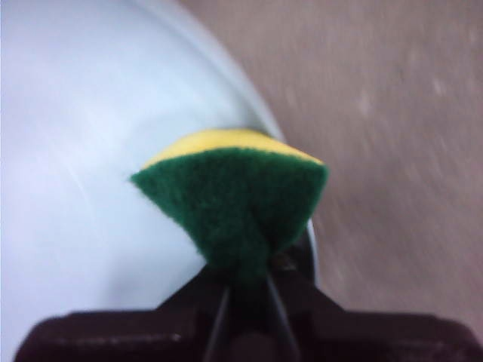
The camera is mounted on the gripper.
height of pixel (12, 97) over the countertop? 10.8 cm
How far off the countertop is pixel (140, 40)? 12.1 cm
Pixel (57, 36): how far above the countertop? 12.4 cm
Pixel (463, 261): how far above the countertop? 0.0 cm
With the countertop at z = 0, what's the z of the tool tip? 15.6 cm
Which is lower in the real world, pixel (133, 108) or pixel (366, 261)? pixel (366, 261)
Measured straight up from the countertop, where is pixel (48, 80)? 11.1 cm
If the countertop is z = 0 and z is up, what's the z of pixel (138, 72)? 11.2 cm
